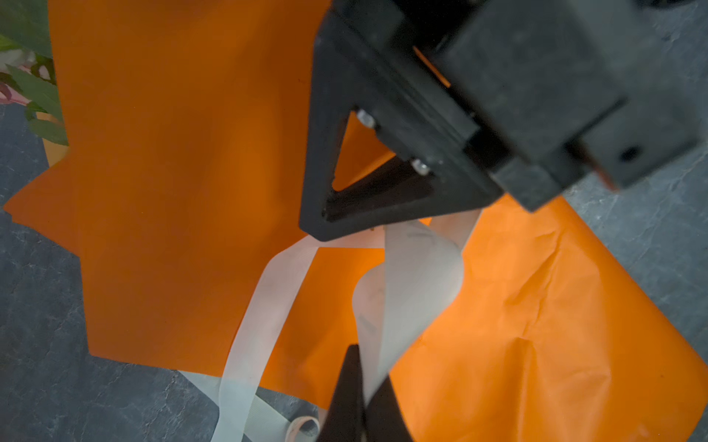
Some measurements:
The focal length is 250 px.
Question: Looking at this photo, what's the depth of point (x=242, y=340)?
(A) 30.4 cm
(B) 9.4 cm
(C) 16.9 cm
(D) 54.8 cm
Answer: (C) 16.9 cm

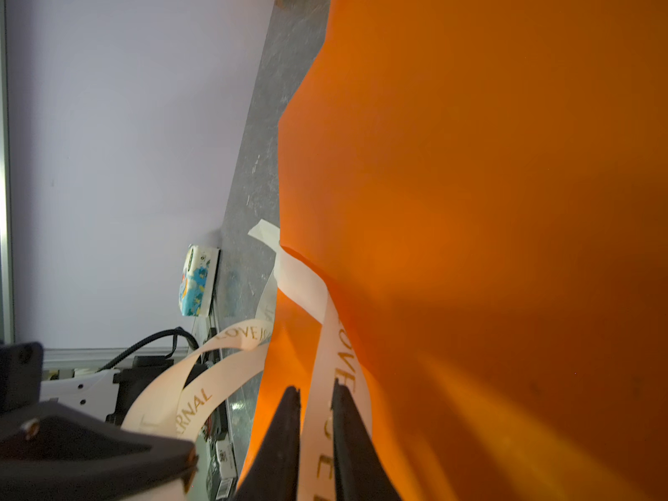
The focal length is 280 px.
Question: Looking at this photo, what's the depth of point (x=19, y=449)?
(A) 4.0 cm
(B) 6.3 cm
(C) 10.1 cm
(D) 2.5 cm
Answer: (C) 10.1 cm

